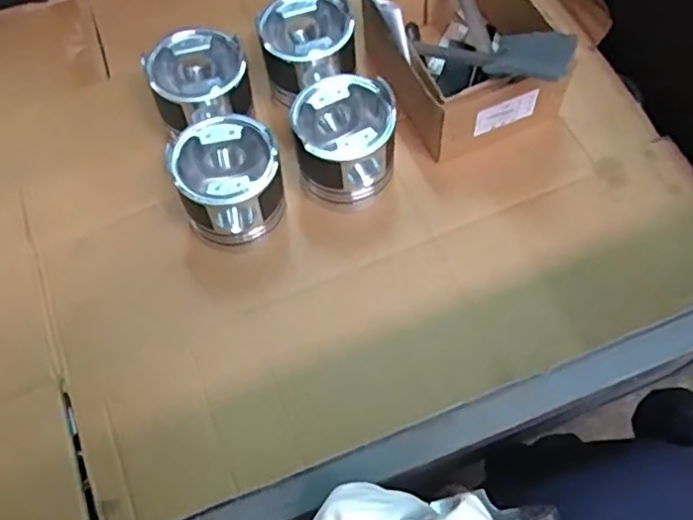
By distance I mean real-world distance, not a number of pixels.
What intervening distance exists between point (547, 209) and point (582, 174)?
5.7cm

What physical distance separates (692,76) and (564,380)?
17.73 inches

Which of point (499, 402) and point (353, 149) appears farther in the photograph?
point (353, 149)

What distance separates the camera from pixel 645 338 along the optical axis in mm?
360

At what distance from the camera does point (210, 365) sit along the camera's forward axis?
1.999 ft

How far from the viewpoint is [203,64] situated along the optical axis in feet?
2.25

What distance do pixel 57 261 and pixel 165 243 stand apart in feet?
0.36

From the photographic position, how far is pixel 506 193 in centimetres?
66.9

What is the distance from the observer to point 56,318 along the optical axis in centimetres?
62.3

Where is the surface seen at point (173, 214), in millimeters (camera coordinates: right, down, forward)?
(-177, -46, 657)

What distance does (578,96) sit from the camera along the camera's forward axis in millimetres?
710

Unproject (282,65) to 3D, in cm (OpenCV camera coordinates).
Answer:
(-6.6, -19.9, 65.6)

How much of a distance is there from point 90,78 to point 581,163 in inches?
22.39

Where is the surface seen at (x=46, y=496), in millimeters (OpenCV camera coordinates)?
(-264, 208, 562)

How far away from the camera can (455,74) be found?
71.4 cm

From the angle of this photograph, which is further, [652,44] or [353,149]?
[652,44]

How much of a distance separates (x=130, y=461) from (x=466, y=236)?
38.5cm

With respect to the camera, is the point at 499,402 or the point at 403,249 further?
the point at 403,249

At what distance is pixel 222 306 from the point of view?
0.63 meters

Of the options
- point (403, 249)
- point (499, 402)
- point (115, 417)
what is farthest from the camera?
point (403, 249)

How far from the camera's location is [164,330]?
24.42 inches

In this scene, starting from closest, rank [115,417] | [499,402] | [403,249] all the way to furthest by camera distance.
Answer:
[499,402], [115,417], [403,249]

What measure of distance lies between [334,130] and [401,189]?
0.09m
